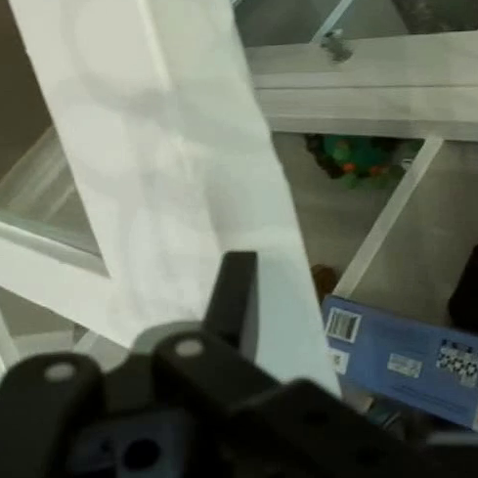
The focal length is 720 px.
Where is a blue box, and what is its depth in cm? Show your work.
Pixel: (441, 369)
Edges: (413, 405), (436, 326)
Apparent span = √((436 - 413)² + (405 - 326)²) = 82 px
Physical span ≈ 5.8 cm
Depth = focal length · physical span / apparent span = 720 · 5.8 / 82 = 50.9 cm
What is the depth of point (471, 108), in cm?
65.5
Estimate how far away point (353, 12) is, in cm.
98.9
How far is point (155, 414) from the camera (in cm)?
11.2
